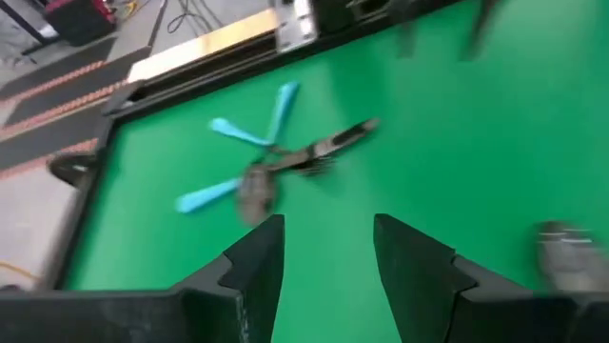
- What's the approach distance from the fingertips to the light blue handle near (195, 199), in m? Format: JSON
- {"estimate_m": 0.212}
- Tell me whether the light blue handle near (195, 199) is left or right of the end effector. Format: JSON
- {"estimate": "left"}
